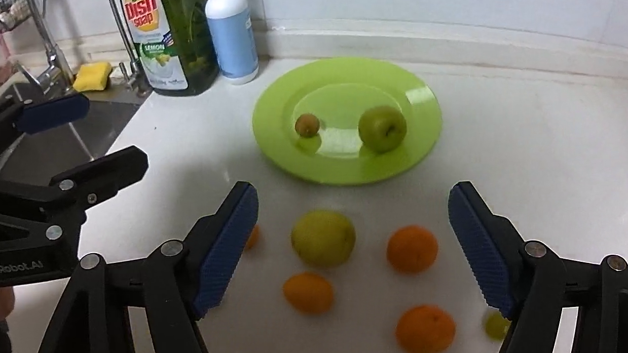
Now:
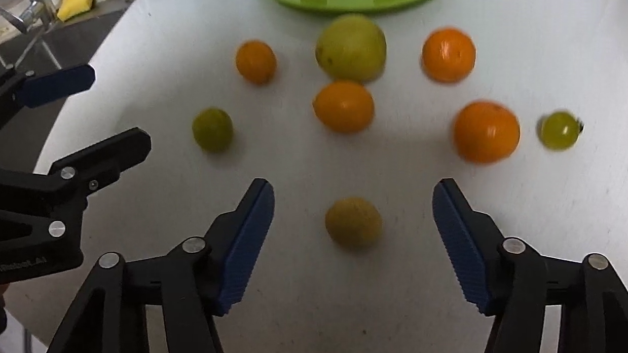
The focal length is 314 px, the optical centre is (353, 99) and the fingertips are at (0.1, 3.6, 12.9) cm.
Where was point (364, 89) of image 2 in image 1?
[327, 281]
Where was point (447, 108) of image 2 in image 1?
[400, 303]
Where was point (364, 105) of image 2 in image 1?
[326, 294]
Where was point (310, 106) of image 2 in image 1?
[280, 287]
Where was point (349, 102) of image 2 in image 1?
[313, 291]
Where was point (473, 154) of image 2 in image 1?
[412, 349]
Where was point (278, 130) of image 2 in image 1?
[253, 297]
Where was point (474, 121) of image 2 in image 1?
[414, 326]
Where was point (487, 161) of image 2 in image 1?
out of view
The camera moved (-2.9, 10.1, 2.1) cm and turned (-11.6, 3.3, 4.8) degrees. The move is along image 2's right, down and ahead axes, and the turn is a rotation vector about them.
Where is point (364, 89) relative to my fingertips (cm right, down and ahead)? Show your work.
In image 1: (327, 281)
Lens distortion: too large to triangulate
Depth ~ 19.9 cm
Right of the camera = (x - centre x) * depth / focal length = (364 - 353) * 19.9 / 314 = 0.7 cm
Down from the camera = (y - centre y) * depth / focal length = (89 - 99) * 19.9 / 314 = -0.6 cm
From the fingertips = (right, down, depth) - fingertips = (0.7, -0.6, 19.9) - (0.1, 3.6, 12.9) = (0.6, -4.2, 7.0) cm
Between the fingers? no
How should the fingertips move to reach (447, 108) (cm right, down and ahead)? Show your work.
In image 1: (400, 303)
Lens distortion: too large to triangulate
Depth ~ 22.0 cm
Right of the camera ~ 6.9 cm
Down from the camera ~ 0.7 cm
From the fingertips = (right, down, depth) - fingertips = (6.9, 0.7, 22.0) - (0.1, 3.6, 12.9) = (6.8, -2.9, 9.1) cm
Between the fingers? no
